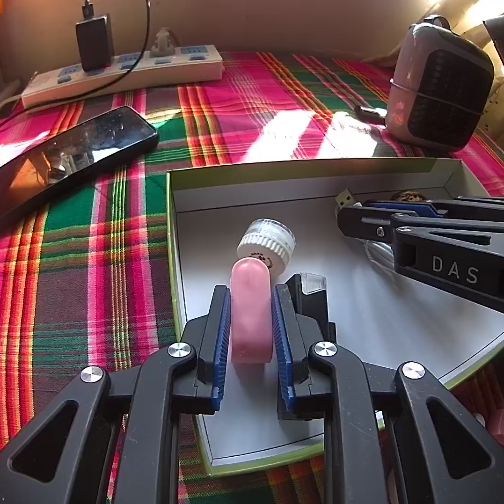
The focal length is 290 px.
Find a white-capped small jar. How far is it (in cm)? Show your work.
Location: (267, 242)
Edges: (244, 232), (290, 258)
Size in the image = sqrt((290 - 244)**2 + (258 - 232)**2) = 53 px
Actual size ~ 2.6 cm
Depth = focal length * actual size / size in the image = 290 * 2.6 / 53 = 14.2 cm
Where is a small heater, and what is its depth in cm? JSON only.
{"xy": [437, 90], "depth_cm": 21.2}
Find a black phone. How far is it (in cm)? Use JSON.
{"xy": [67, 160], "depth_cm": 19.0}
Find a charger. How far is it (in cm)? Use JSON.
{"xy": [94, 42], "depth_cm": 25.1}
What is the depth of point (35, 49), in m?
0.320
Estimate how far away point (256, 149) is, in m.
0.230
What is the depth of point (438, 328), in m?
0.141
